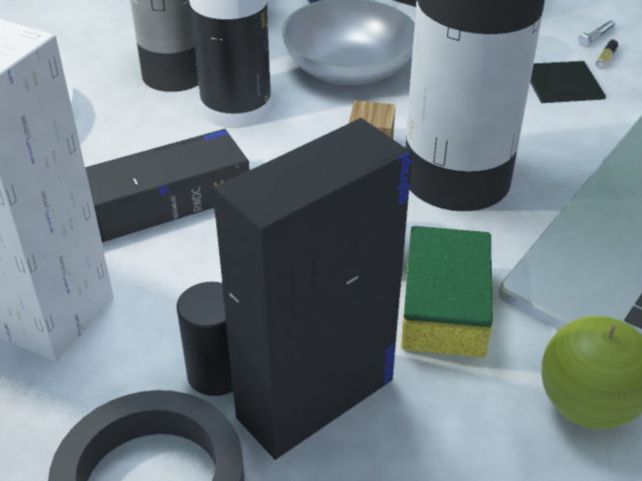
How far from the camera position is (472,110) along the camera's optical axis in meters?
0.634

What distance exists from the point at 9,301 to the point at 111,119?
0.264 metres

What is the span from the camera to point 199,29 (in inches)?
28.55

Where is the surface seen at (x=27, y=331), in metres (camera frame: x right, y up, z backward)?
(-0.185, -0.058, -0.579)

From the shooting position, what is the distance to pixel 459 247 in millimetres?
614

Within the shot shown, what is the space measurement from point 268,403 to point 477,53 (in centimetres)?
27.5

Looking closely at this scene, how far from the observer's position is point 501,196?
70.4 centimetres

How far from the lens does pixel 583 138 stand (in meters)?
0.770

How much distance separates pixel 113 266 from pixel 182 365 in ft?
0.359

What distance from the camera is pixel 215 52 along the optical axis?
73.0 centimetres

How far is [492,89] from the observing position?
2.044 feet

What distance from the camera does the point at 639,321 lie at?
59.6 centimetres

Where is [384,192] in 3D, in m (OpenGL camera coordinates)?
(0.032, 0.024, -0.455)

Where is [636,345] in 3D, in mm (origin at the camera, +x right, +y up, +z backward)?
(184, -61, -517)

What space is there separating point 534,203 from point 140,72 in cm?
38.4

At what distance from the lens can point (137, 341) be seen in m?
0.601

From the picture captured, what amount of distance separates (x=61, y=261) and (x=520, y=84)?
1.091ft
